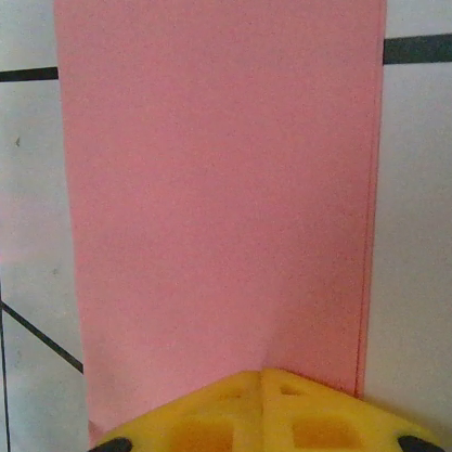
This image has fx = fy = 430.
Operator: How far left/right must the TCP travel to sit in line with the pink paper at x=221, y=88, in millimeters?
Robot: 8 to the left
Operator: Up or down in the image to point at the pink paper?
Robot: up
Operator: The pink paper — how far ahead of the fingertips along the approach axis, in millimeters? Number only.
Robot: 17
